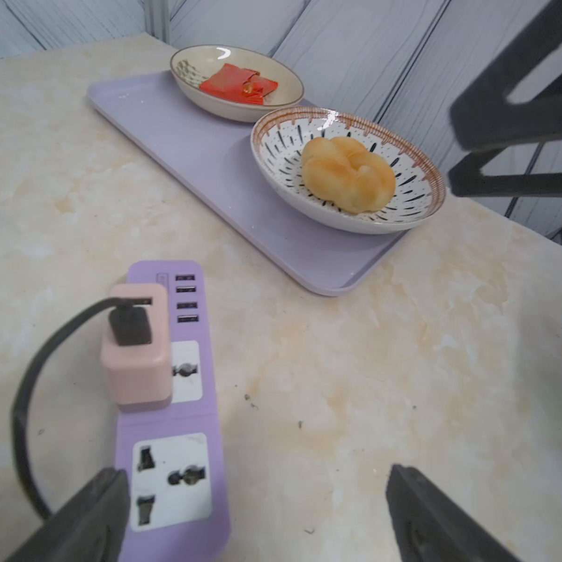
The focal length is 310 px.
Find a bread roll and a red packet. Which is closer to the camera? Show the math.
Bread roll: at (349, 179), depth ≈ 29.2 cm
Red packet: at (239, 85), depth ≈ 41.0 cm
Comparison: 29.2 < 41.0
Closer to the camera: bread roll
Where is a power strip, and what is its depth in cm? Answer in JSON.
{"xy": [168, 423], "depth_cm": 14.3}
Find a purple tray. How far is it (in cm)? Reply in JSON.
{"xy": [202, 160], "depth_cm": 32.5}
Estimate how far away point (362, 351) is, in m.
0.228
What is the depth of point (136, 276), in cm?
19.4
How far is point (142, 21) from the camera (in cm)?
55.3
